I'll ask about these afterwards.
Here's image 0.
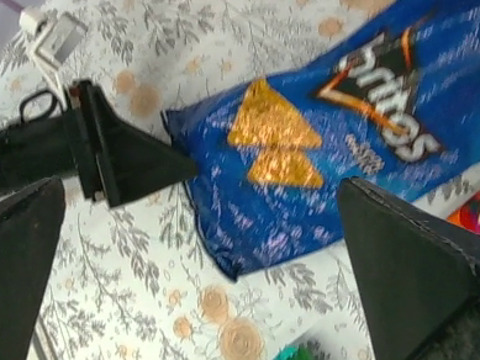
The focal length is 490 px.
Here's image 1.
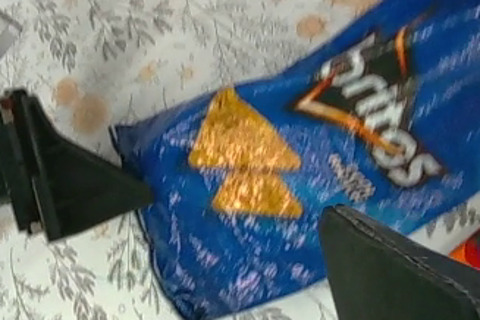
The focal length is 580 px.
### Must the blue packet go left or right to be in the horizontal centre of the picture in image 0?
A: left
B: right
A

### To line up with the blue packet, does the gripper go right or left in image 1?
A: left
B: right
B

